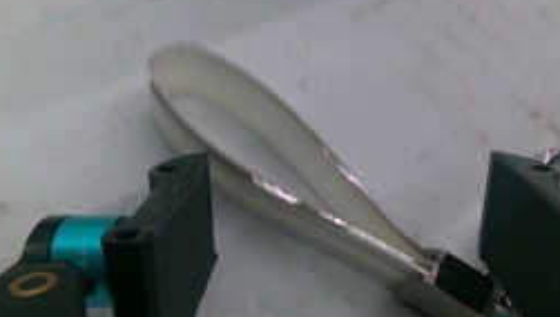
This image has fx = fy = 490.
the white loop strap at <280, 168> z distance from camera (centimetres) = 12
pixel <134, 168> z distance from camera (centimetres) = 12
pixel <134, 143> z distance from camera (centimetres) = 12
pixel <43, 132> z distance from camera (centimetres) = 12
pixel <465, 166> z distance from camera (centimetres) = 13
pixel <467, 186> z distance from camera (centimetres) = 12
